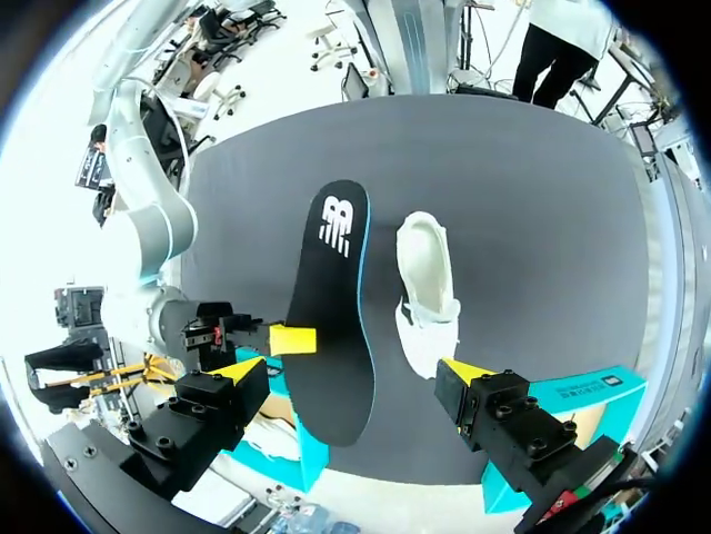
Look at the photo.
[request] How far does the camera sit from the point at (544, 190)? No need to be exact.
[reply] Roughly 35cm.
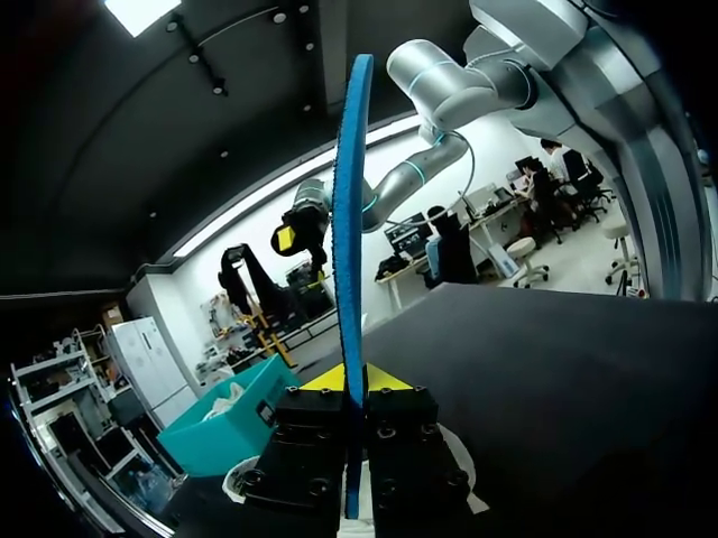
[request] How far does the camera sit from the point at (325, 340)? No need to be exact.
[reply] Roughly 313cm.
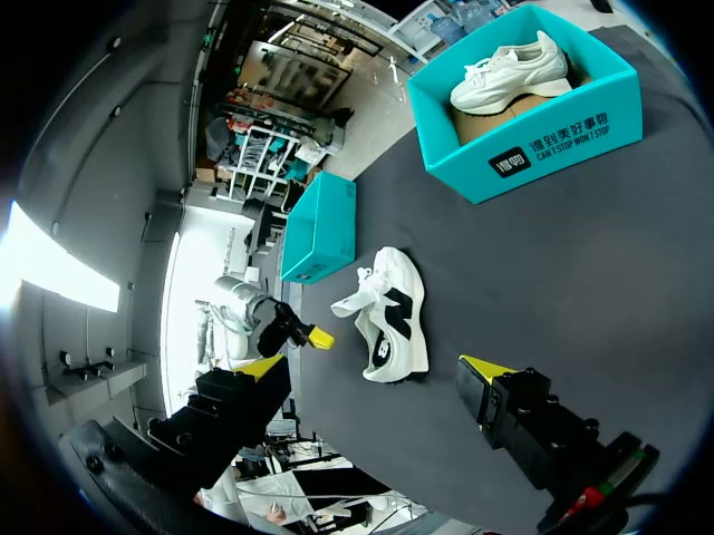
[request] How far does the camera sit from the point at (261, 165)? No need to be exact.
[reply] Roughly 351cm.
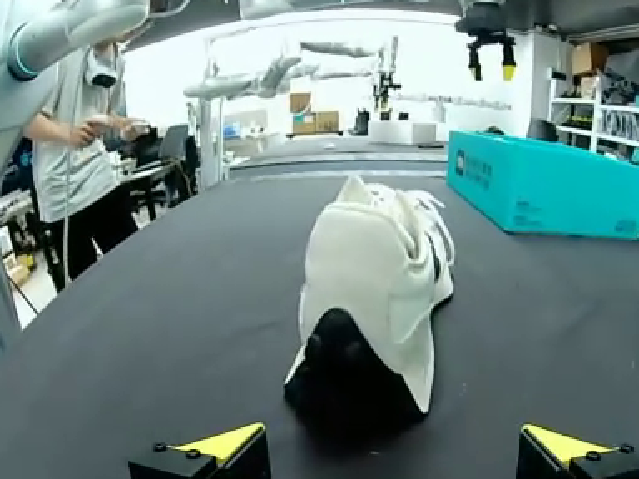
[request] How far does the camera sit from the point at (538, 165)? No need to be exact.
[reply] Roughly 43cm.
